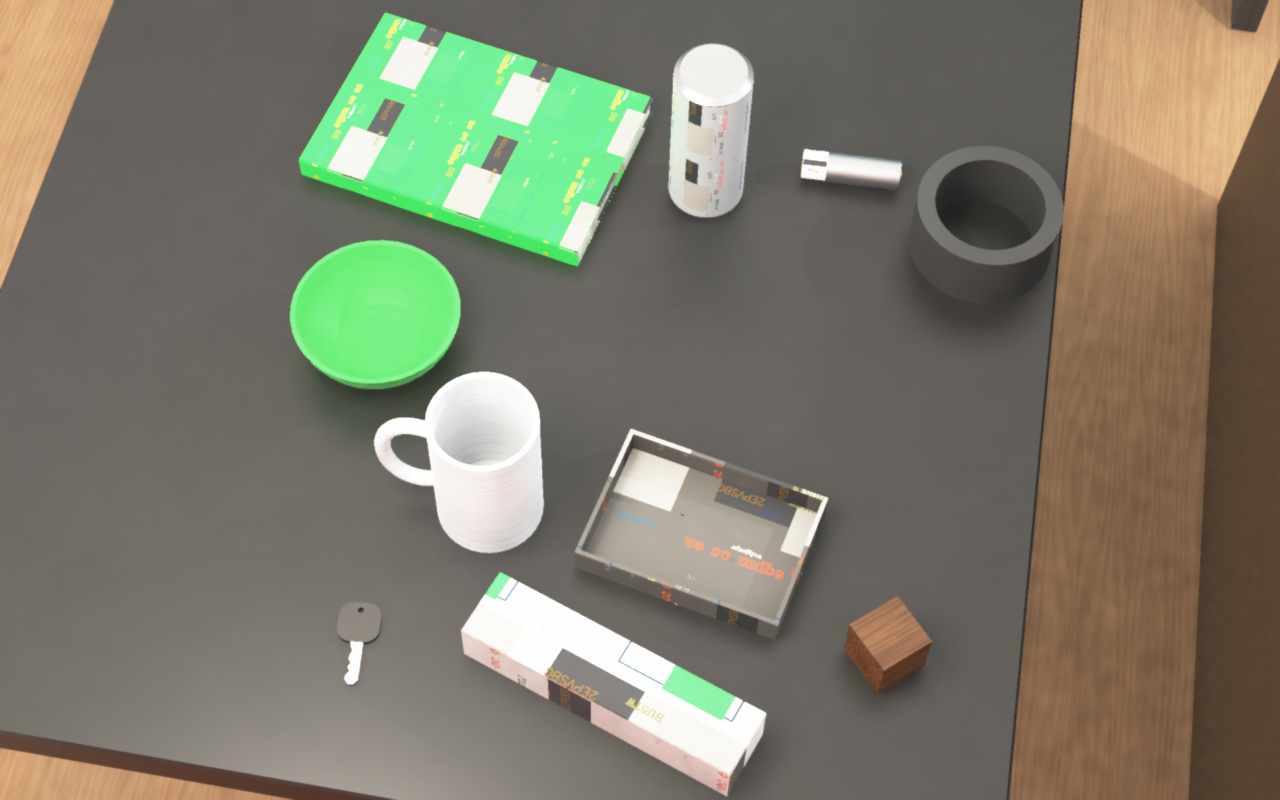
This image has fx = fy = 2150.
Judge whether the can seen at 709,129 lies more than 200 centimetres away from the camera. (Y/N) N
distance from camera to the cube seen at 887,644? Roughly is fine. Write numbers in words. one hundred thirty-two centimetres
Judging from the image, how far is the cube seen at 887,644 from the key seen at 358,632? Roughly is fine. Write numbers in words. thirty-three centimetres
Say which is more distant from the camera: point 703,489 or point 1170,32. point 1170,32
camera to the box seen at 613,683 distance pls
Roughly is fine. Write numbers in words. one hundred thirty centimetres
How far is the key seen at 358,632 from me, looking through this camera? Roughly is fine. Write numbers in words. one hundred thirty-five centimetres
